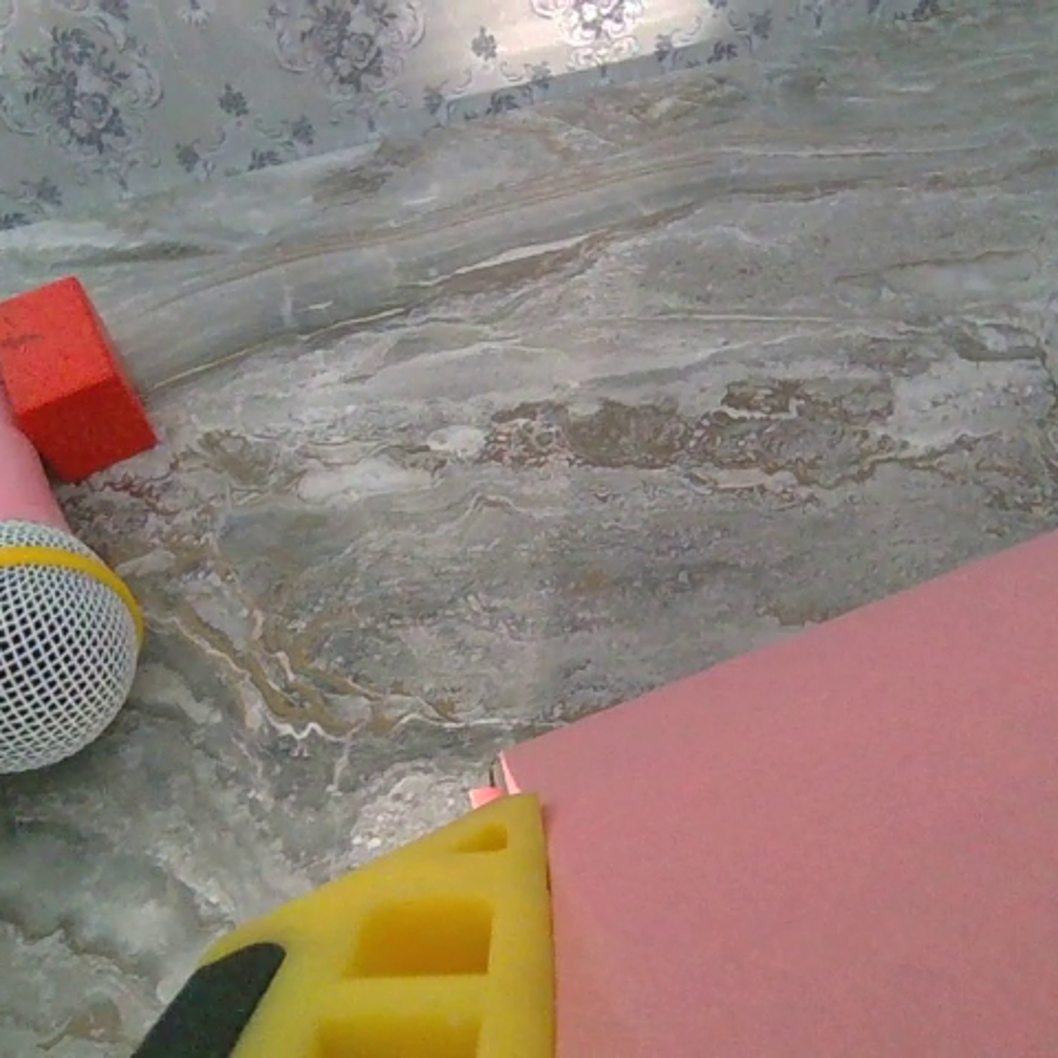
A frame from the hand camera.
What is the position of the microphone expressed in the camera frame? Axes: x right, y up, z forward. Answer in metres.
(-0.108, -0.022, 0.170)
